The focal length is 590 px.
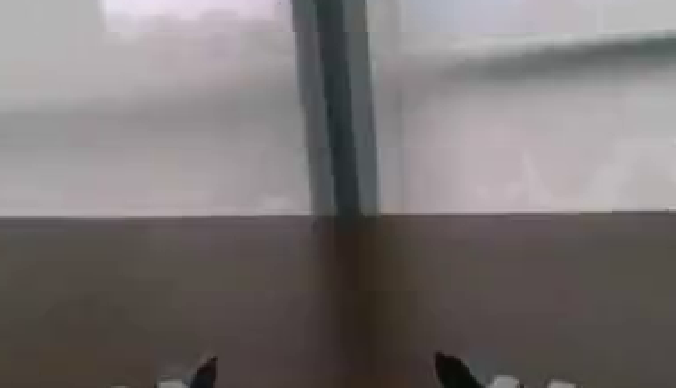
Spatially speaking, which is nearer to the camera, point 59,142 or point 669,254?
point 669,254

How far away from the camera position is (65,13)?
84.1cm

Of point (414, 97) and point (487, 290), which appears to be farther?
point (414, 97)

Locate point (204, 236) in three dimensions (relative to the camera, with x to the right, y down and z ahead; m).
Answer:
(-0.152, 0.049, 0.654)

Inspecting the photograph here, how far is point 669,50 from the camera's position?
700 millimetres

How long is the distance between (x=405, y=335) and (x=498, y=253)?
6.33 inches

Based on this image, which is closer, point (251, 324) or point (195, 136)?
point (251, 324)

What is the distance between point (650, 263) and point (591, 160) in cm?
29.9

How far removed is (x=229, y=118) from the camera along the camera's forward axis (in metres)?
0.84

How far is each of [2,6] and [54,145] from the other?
0.22 meters

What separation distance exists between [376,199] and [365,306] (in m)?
0.38

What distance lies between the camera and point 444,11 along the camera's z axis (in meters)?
0.74

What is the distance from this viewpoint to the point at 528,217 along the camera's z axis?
0.61m

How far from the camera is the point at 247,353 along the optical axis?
0.41m

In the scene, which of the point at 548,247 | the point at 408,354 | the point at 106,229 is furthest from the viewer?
the point at 106,229

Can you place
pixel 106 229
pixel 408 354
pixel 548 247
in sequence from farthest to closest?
pixel 106 229 > pixel 548 247 > pixel 408 354

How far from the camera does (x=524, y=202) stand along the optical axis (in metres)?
0.78

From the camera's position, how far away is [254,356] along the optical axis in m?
0.41

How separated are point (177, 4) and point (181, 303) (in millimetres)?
479

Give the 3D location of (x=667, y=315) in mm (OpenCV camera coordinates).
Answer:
(220, 82, 398)

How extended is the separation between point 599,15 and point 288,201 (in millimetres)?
460

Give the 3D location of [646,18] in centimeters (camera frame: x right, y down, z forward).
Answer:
(35.1, -19.9, 69.7)

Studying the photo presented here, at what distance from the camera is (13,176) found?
0.93m
